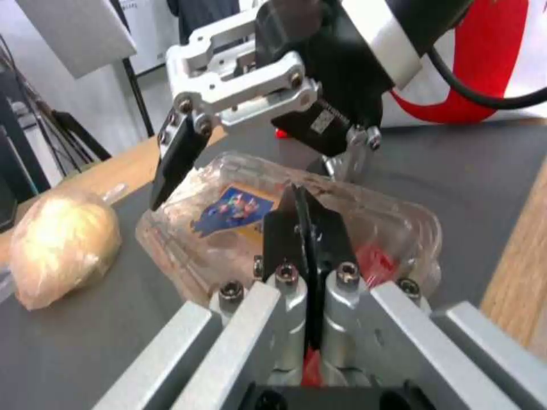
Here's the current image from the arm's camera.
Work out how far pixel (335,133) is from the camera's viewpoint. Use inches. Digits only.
6.3
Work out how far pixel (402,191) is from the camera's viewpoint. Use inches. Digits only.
8.8
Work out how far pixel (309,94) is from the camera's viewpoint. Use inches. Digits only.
4.6
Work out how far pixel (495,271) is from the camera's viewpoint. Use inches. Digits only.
5.9
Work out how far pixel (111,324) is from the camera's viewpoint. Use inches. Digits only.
7.7
